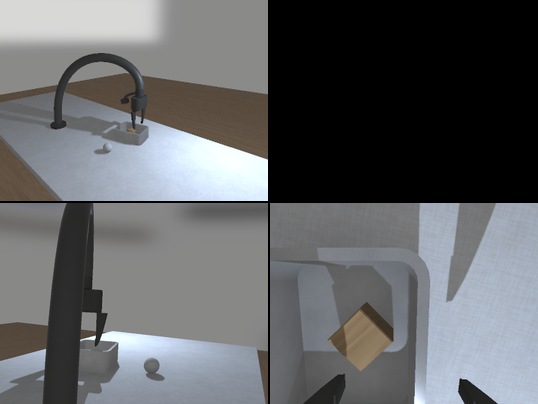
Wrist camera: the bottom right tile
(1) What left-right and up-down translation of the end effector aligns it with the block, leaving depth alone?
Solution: The offset is 2.9 cm left and 2.8 cm up.
